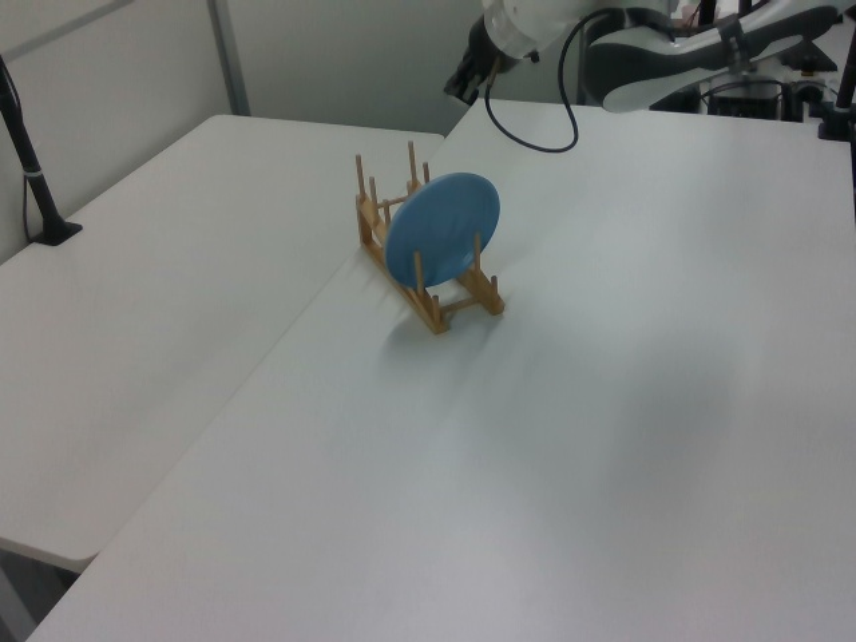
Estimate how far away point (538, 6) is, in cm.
88.5
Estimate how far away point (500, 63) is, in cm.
100.8
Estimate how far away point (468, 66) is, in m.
1.063
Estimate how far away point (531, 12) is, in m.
0.902
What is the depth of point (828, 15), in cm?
81.6
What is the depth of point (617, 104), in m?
0.910
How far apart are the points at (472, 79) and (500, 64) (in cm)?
5.1
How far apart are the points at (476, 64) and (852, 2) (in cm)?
42.4
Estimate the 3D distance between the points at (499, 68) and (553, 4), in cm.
15.4
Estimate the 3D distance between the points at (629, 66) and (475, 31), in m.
0.225
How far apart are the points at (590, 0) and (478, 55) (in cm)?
18.7
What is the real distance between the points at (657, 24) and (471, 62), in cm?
25.8
